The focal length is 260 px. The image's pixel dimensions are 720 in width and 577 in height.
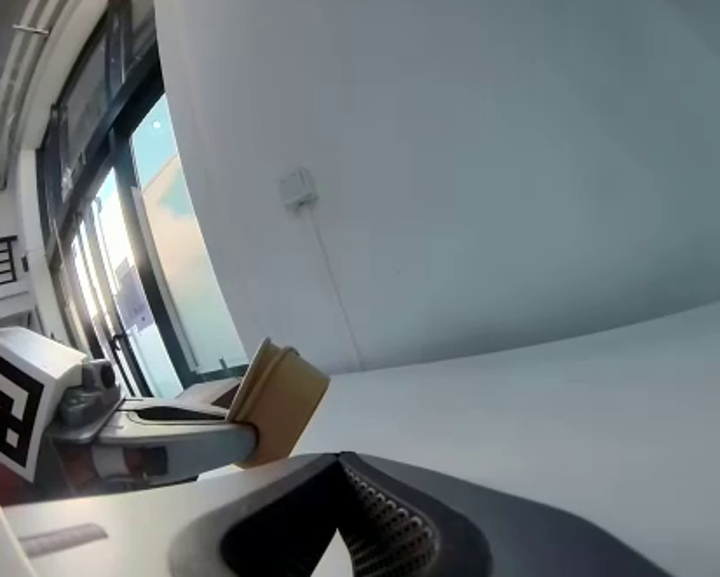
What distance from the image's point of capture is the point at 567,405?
25.4 centimetres

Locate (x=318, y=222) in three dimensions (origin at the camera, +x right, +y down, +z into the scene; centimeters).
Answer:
(-10.4, -16.9, 66.1)

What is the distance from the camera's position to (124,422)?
0.12 meters

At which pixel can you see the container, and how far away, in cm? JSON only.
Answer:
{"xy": [276, 387], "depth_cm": 17.9}

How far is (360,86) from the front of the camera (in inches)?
22.59

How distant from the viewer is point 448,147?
536 millimetres

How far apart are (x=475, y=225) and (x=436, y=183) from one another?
4.76 inches

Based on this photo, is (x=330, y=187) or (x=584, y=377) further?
(x=330, y=187)

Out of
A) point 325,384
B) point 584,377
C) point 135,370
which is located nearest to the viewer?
point 325,384

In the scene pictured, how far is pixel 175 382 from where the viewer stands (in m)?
1.47

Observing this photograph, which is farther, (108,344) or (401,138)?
(108,344)

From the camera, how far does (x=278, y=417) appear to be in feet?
0.56

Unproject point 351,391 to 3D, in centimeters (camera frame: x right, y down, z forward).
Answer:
(-1.7, 22.0, 53.3)

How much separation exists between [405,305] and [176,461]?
1.800ft

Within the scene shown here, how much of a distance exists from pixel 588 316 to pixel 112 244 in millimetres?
2617

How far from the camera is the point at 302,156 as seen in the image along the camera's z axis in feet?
2.13

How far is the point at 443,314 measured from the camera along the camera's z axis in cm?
58.5

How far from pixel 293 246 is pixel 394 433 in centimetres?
53.1
